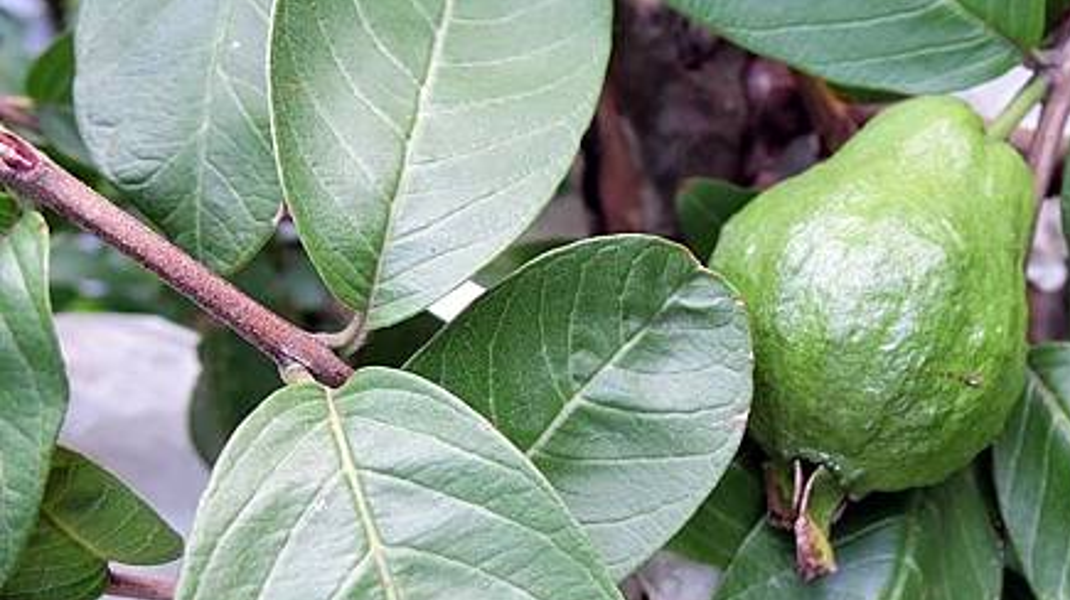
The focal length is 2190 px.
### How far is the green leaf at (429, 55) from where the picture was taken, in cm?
40.0 centimetres

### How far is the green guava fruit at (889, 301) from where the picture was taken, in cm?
38.0 centimetres

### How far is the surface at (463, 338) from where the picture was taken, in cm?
38.6 centimetres

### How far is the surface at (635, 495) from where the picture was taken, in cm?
38.1 centimetres

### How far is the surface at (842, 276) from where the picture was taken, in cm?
38.2 centimetres

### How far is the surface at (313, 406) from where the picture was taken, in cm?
36.6 centimetres

